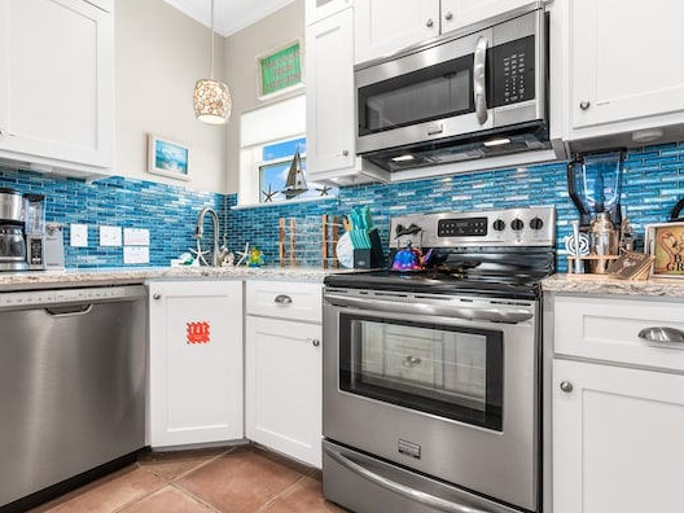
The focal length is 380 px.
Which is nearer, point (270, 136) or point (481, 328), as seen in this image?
point (481, 328)

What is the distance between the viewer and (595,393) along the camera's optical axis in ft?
3.59

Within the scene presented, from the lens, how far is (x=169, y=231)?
105 inches

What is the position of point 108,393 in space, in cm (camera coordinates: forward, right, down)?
(170, -107, 62)

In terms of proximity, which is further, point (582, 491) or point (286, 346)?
point (286, 346)

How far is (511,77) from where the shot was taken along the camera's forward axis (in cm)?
144

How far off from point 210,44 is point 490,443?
3.31 metres

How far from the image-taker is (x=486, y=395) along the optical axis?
1219 mm

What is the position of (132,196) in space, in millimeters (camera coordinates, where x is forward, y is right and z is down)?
(2482, -1387, -398)

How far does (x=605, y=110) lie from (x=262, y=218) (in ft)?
6.94

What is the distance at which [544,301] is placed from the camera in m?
1.17

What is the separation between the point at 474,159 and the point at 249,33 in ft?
7.04

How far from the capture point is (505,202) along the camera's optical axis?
1784 millimetres

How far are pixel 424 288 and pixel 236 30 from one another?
279 centimetres

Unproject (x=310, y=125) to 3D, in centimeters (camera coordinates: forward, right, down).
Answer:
(204, -17, -71)

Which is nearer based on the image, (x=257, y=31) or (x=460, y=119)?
(x=460, y=119)

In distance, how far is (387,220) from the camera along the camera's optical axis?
2146 millimetres

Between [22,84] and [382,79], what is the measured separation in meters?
1.66

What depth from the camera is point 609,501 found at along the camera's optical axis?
1073mm

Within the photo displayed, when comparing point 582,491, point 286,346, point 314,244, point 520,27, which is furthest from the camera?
point 314,244

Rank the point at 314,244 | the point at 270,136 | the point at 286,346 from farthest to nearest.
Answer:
1. the point at 270,136
2. the point at 314,244
3. the point at 286,346

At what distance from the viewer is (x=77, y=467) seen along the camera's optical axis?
62.6 inches

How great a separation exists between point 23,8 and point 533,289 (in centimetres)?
246
